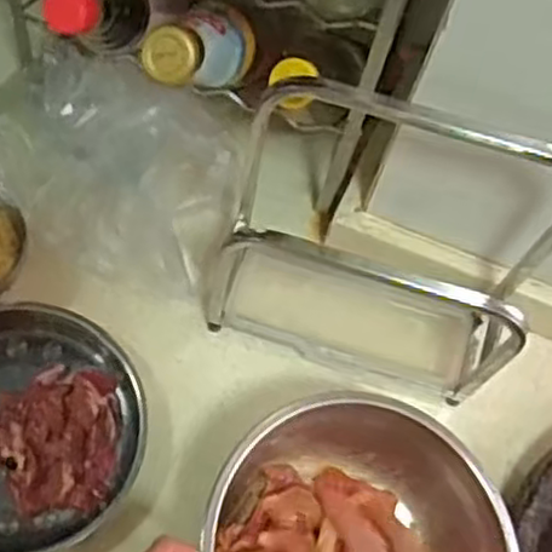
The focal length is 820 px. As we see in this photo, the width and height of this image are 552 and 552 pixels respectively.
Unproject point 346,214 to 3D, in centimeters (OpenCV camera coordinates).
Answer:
(5.7, -5.0, 71.4)

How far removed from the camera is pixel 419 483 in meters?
0.62

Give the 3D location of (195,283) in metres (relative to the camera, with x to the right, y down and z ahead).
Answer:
(-0.071, 0.008, 0.709)

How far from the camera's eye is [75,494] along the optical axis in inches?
24.47

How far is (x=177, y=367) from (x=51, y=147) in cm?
21.6

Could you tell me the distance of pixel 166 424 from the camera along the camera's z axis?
0.66m

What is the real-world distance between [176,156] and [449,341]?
10.58 inches

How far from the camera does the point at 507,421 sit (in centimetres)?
71.6

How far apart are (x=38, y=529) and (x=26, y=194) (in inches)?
11.07

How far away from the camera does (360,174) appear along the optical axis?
0.72 m

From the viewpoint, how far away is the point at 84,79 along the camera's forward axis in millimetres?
667

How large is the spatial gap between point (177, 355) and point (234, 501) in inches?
5.97

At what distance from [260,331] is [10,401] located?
0.22 meters

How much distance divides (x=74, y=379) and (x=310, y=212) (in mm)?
264

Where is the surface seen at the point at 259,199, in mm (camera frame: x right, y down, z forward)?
(-17, -67, 747)

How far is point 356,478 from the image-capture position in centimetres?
64.4

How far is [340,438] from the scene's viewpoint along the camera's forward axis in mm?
603

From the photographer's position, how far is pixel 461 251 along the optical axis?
707 millimetres
